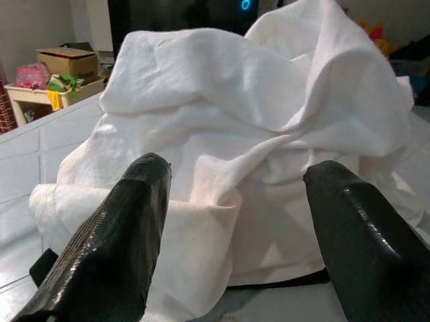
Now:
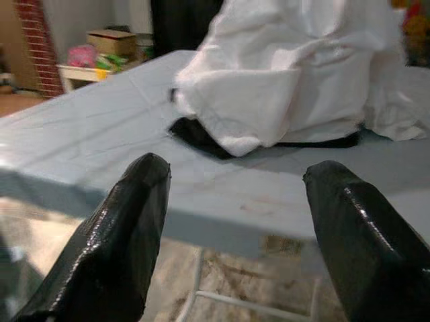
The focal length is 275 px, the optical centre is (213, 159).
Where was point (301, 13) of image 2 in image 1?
[242, 89]
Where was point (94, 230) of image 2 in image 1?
on the gripper
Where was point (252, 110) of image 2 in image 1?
[161, 264]
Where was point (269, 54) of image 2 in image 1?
[192, 156]
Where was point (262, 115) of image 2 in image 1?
[178, 275]
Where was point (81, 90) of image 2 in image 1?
out of view
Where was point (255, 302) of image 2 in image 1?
out of view
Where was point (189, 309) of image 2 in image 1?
out of view
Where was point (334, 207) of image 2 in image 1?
on the gripper
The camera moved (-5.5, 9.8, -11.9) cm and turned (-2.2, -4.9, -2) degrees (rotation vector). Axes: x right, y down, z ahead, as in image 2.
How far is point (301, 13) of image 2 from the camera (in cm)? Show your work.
In image 1: (242, 89)
Lens distortion: small
Without the rotation = (242, 89) rotated by (2.2, 4.9, 2) degrees = (269, 78)
Disparity in y = 78 - 13 = 65 px
Pixels from centre = 78 - 159 = -81 px
Depth = (focal length · move down - pixels from centre · move ahead) / disparity = (275 · 9.8 - (-81) · (-11.9)) / 65 = (2695 - 963.9) / 65 = 1731.1 / 65 = 26.6 cm
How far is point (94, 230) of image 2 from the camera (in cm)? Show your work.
In image 1: it moves with the camera, so can't triangulate
Estimated depth ≈ 6.0 cm
